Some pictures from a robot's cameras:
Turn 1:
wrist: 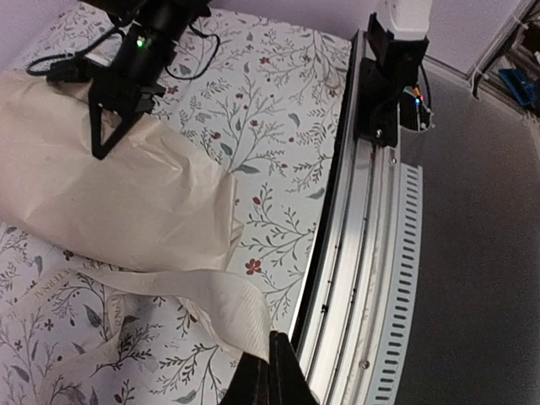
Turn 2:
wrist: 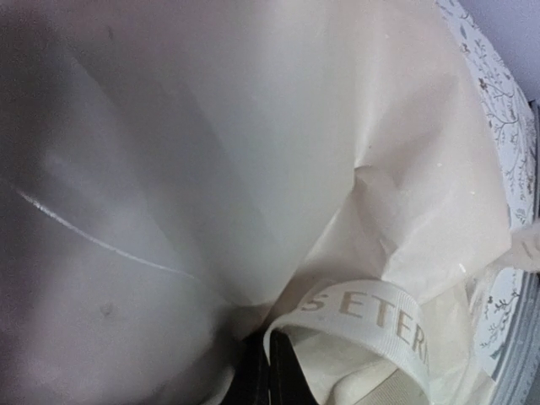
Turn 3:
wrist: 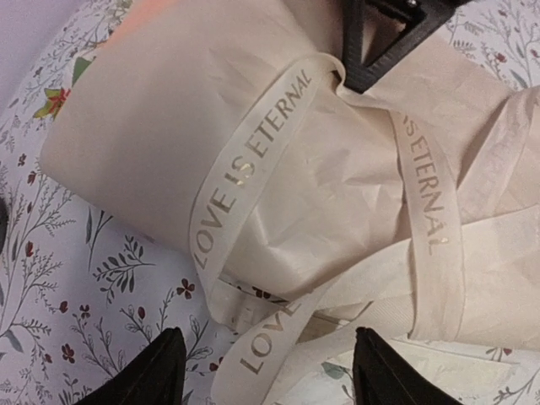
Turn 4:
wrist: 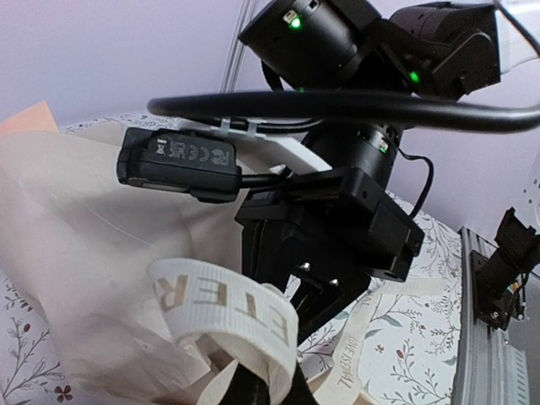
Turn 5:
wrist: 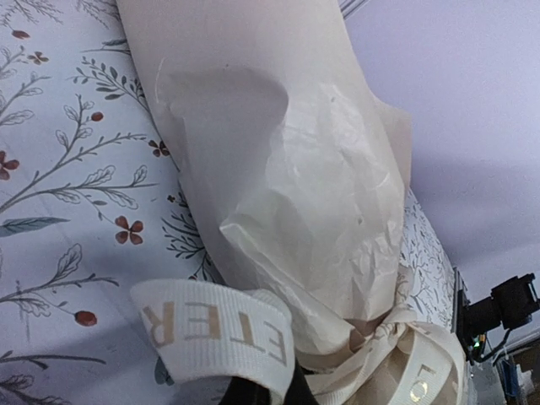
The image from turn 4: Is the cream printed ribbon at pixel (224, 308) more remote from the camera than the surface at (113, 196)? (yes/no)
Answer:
No.
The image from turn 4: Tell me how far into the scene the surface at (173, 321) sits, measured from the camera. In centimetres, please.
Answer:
Approximately 5.9 cm.
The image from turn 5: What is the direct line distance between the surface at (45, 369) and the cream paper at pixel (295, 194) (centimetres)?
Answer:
Approximately 10.5 cm.
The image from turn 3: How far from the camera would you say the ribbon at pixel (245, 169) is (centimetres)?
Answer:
Approximately 12.1 cm.
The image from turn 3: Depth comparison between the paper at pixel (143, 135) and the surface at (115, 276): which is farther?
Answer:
The surface at (115, 276).
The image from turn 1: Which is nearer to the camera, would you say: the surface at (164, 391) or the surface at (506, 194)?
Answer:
The surface at (164, 391).
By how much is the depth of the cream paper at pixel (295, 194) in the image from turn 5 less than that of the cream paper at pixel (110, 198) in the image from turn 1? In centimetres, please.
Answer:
17.9 cm.
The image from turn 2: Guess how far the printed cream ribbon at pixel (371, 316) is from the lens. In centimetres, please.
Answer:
Approximately 6.9 cm.
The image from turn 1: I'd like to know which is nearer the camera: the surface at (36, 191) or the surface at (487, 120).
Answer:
The surface at (36, 191).
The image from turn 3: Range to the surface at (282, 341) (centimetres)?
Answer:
Approximately 10.5 cm.
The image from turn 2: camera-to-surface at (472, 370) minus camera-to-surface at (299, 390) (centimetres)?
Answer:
Approximately 9.2 cm.
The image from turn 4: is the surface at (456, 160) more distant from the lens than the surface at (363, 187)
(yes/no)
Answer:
Yes.
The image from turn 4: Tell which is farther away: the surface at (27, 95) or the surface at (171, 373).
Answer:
The surface at (27, 95).
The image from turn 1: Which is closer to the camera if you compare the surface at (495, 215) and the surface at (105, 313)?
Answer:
The surface at (105, 313).
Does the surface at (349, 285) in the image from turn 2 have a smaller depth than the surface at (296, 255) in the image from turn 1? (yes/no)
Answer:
Yes.
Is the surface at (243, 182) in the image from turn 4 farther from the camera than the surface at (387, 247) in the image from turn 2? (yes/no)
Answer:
Yes.
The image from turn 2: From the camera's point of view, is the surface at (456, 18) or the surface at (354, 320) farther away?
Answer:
The surface at (456, 18).
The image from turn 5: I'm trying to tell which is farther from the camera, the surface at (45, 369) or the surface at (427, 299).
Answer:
The surface at (427, 299).
